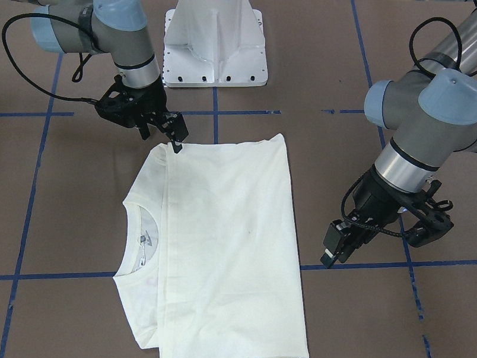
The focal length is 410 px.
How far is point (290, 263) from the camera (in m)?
0.830
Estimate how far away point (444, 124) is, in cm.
49.4
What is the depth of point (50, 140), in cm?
94.6
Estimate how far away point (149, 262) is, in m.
0.831
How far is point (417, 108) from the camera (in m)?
0.518
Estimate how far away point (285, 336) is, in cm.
77.2
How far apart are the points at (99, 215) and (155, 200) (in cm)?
12.3
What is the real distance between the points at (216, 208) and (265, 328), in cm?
27.4
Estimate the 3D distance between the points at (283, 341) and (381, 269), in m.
0.259
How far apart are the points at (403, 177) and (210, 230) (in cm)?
43.4
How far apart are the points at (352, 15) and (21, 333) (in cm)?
114.9
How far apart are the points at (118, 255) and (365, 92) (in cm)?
72.6
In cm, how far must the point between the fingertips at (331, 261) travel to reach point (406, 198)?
18.6
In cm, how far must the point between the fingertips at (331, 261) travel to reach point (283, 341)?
19.0
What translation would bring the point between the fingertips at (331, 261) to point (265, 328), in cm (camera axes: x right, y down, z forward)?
-10.8, 13.7, 8.7
